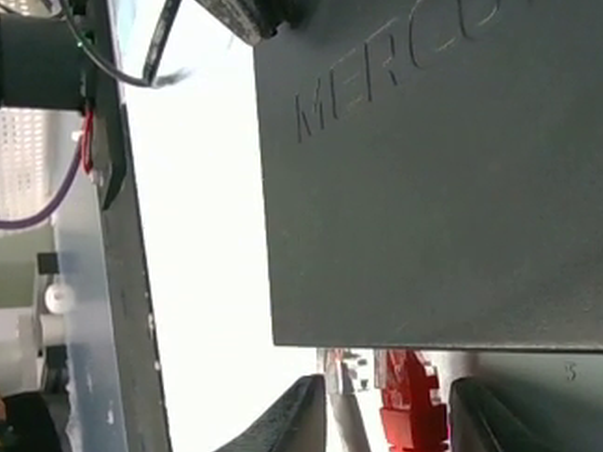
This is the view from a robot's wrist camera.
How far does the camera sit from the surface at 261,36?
6.7in
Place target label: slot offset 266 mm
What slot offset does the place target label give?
266 mm
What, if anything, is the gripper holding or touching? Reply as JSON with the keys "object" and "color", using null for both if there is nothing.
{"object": "plastic piece between the fingers", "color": "red"}
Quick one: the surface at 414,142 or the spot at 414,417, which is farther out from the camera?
the spot at 414,417
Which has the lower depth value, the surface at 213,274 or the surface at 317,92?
the surface at 317,92
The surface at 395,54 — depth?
5.1in
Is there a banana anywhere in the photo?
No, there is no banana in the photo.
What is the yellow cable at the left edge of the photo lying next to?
The cable there is purple, not yellow.
